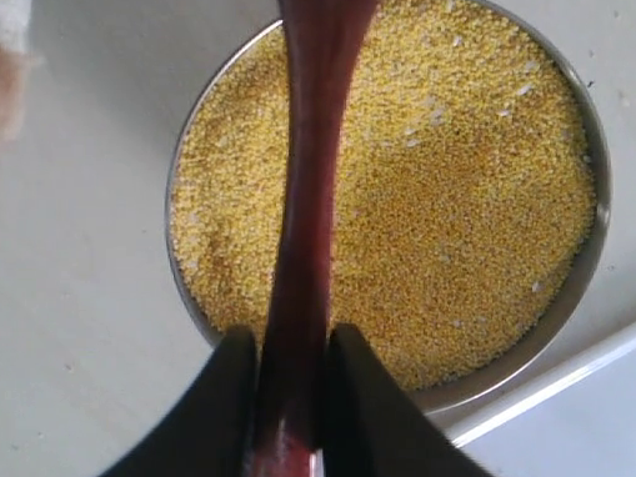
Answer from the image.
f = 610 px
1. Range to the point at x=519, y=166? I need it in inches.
approx. 8.6 inches
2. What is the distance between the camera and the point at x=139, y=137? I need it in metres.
approx. 0.255 metres
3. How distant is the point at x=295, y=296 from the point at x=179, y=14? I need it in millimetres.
approx. 179 millimetres
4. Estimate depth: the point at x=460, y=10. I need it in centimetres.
approx. 19.4 centimetres
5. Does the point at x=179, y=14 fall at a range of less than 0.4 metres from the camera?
yes
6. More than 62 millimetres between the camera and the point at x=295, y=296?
yes
